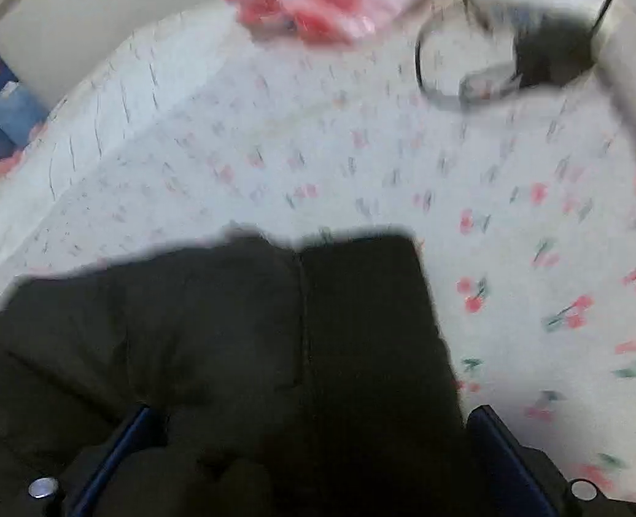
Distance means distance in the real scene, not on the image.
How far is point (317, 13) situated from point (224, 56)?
14.0cm

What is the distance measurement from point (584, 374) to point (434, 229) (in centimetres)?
9.4

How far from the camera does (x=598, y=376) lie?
97 mm

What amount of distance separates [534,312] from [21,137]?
101.0 cm

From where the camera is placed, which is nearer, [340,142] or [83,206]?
[340,142]

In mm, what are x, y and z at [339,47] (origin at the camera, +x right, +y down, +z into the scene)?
(23, -216, 342)

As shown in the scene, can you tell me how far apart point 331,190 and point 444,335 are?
113 millimetres

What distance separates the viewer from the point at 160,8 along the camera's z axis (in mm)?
664

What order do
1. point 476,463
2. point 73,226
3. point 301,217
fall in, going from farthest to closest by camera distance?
point 73,226 > point 301,217 > point 476,463

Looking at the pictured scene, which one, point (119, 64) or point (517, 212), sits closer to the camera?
point (517, 212)

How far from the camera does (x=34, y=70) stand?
0.645m

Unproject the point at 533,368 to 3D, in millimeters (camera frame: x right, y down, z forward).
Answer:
(75, 36, 112)

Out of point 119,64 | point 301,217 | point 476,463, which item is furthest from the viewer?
point 119,64

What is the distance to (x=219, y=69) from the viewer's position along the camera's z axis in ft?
1.347

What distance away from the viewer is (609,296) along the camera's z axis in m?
0.112

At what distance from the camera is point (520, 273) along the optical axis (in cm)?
13.8

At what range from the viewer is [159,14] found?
0.672 meters

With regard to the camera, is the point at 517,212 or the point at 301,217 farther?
the point at 301,217

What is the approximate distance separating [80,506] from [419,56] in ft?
1.172

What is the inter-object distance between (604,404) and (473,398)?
48 millimetres

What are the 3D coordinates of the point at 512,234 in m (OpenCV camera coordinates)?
(0.086, -0.013, 0.152)

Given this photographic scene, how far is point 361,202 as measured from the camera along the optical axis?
0.202 m

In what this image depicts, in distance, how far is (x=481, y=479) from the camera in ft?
0.286
